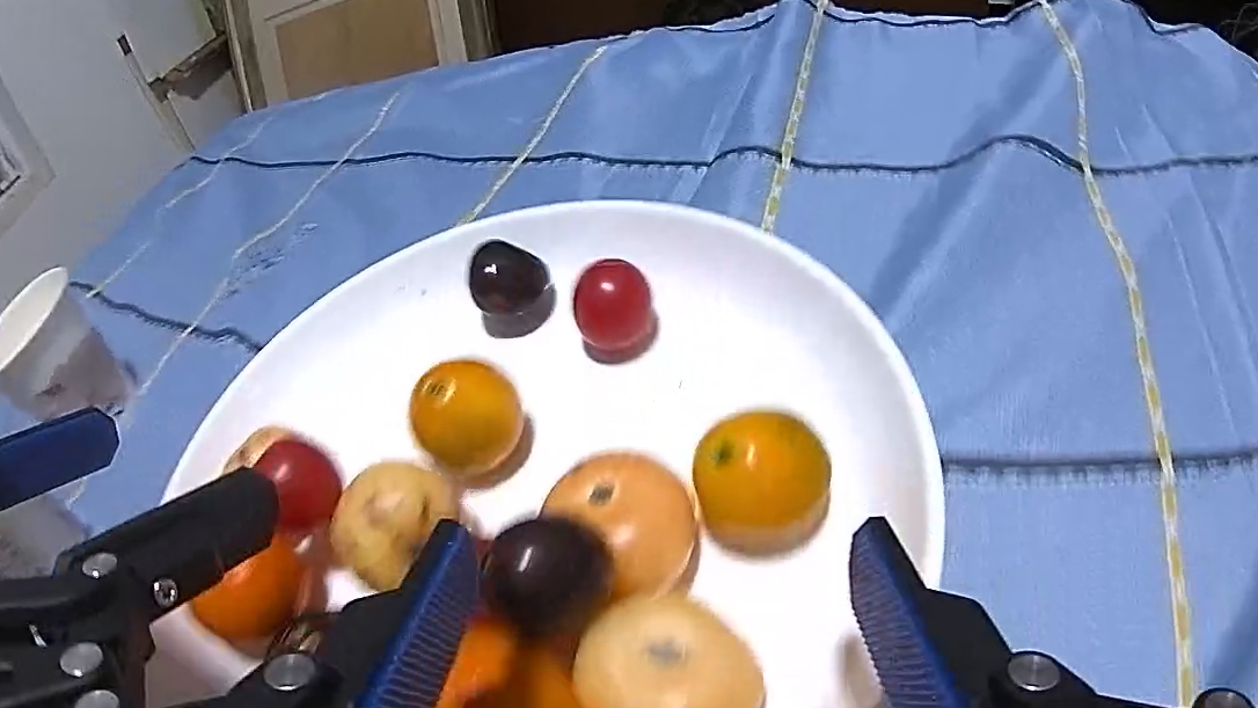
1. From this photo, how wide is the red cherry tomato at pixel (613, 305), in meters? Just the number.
0.027
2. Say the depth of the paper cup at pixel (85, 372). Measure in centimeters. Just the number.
26.9
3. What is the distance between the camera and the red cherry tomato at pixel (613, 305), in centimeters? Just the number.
24.4
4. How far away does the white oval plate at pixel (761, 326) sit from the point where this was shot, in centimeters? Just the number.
23.7
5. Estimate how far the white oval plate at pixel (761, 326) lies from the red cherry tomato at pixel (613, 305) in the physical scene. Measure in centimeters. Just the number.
5.1
